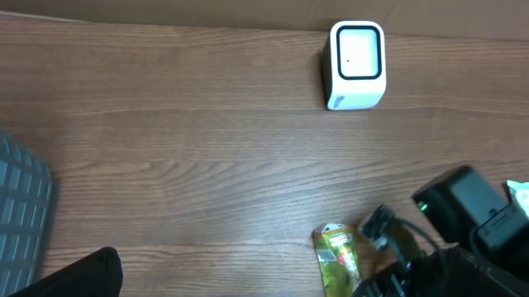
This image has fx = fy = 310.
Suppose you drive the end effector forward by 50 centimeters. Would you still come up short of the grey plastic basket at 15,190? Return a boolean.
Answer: false
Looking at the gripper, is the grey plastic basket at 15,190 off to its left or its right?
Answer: left
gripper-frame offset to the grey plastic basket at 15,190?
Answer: 28.6 centimeters left; 10.7 centimeters down; 21.0 centimeters forward
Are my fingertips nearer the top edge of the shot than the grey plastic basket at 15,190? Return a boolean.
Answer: false
